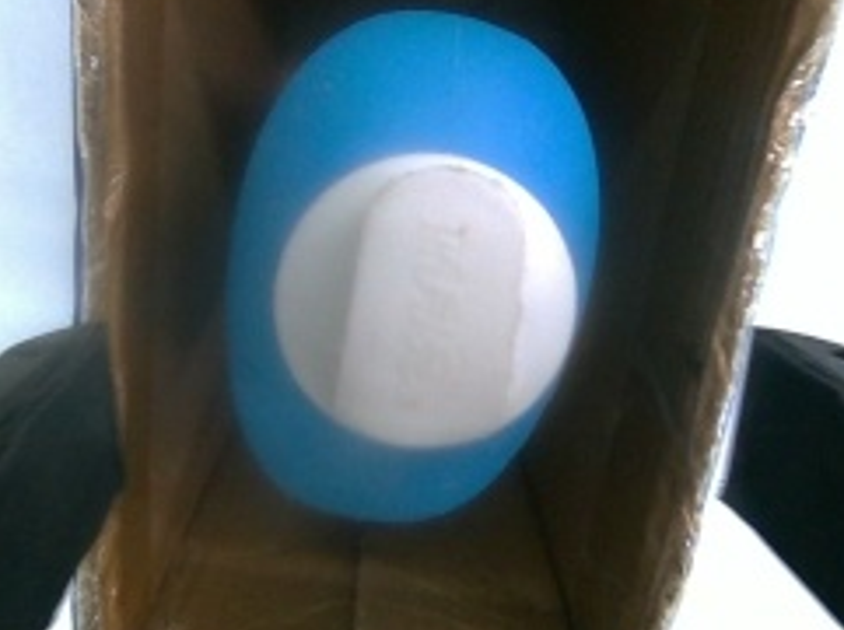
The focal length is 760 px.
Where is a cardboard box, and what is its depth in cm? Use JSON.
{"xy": [260, 603], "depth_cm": 15.9}
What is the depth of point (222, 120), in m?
0.176
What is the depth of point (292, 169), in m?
0.083
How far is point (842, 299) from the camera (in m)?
0.270
